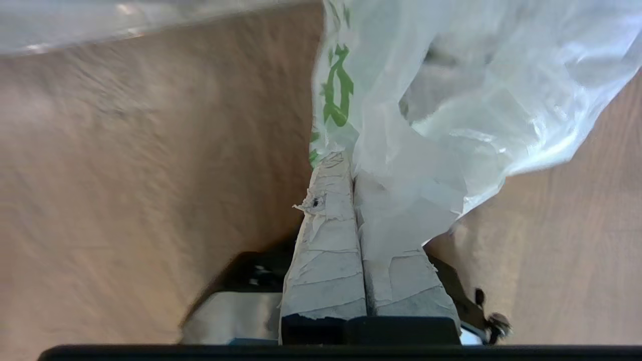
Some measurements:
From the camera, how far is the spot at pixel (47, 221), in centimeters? Approximately 81.1 cm.
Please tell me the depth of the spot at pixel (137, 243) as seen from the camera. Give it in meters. Its depth is about 0.801 m.
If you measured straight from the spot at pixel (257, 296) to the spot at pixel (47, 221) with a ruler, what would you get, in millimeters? They're about 725 mm apart.
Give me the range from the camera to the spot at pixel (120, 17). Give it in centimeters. It's roughly 55.2 cm from the lens.
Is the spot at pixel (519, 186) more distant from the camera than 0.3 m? Yes.
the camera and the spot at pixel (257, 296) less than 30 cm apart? No.
